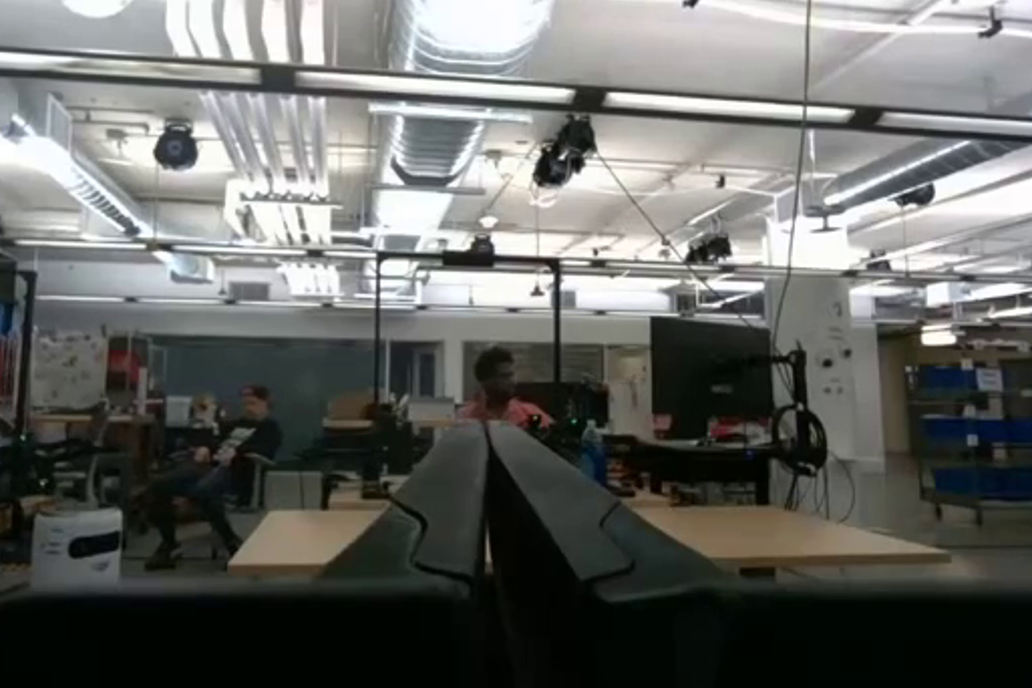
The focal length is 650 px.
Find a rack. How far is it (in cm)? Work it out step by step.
Location: (986, 399)
Edge pixels: (985, 352), (990, 507)
Span in pixels = √((990 − 985)² + (507 − 352)²) = 155 px
Physical span ≈ 86.3 cm
Distance = focal length × physical span / span in pixels = 650 × 86.3 / 155 = 361.9 cm
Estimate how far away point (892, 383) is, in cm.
374.4
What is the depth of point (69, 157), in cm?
302.7
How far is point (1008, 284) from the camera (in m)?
3.62
